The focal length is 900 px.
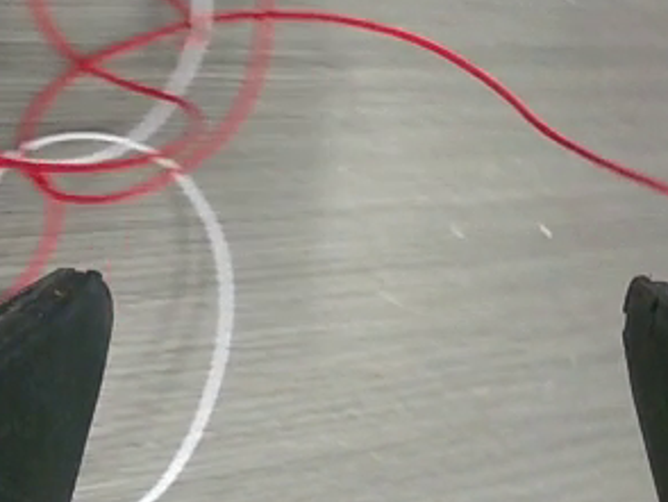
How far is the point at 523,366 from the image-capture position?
31.2 cm

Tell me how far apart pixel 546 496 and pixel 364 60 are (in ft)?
0.565

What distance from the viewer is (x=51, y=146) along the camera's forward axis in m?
0.243

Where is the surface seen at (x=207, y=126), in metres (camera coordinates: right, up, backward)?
(-0.036, 0.036, -0.256)

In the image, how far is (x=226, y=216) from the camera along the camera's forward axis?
0.264m

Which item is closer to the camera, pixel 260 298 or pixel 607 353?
pixel 260 298

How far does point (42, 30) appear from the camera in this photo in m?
0.235

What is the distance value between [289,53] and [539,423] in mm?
159

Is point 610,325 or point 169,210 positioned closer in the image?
point 169,210

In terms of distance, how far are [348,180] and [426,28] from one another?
5.3cm

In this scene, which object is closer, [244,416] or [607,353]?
[244,416]

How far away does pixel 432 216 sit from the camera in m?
0.287

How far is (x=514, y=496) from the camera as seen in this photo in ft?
1.055

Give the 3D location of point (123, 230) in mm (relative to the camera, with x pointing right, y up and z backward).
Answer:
(-59, 6, -255)

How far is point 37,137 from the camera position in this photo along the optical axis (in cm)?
24.1

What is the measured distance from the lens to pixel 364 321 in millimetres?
286

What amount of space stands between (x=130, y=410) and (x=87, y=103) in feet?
0.293
